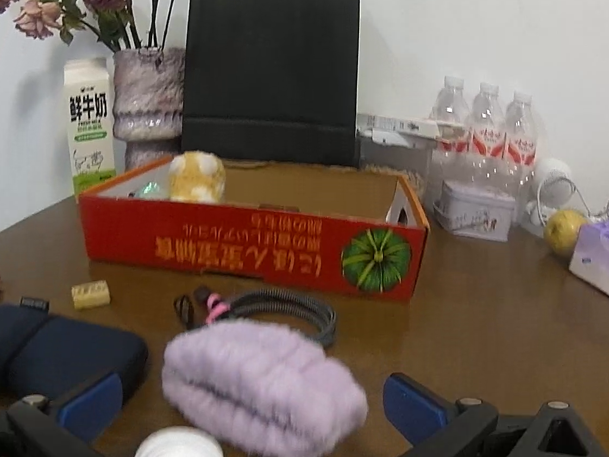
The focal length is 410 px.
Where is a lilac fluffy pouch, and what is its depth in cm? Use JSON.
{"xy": [257, 384], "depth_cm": 17.6}
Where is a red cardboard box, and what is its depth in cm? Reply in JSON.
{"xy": [338, 230], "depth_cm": 31.6}
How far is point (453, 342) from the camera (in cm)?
28.0
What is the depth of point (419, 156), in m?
0.505
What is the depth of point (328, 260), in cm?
33.1
